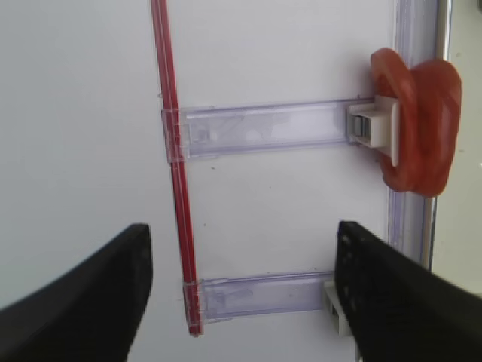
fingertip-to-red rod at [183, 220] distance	17.4cm.
